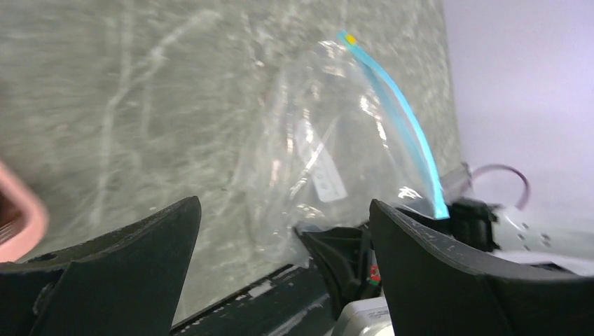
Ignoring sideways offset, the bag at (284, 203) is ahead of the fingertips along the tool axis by 0.131 metres.
